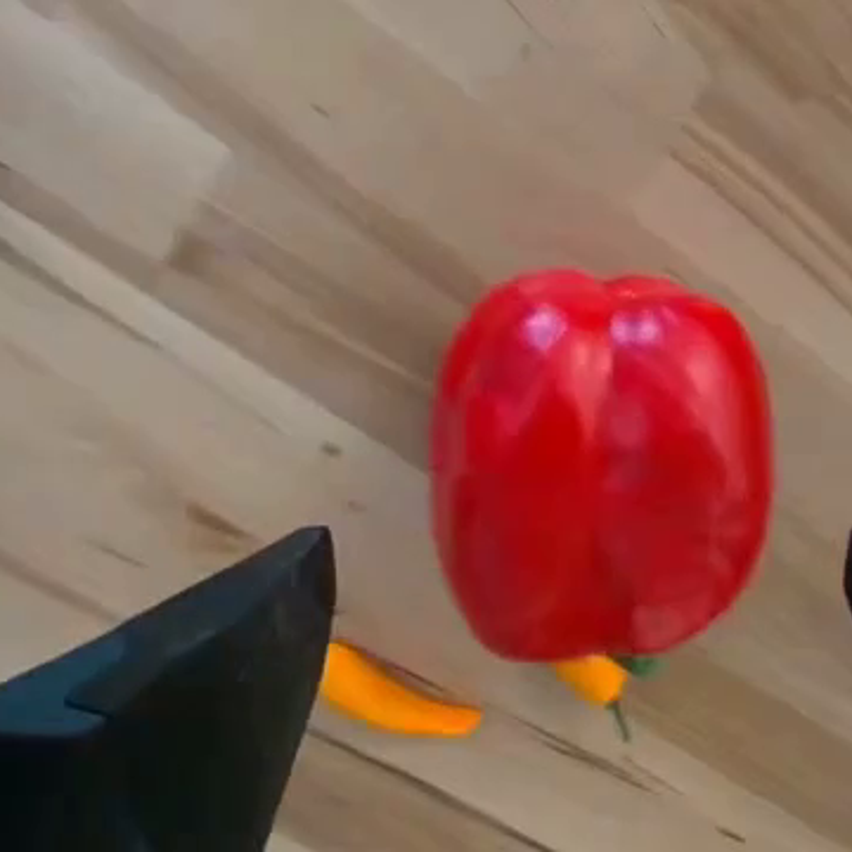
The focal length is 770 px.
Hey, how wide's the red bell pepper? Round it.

3 in

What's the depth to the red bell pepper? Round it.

6 in

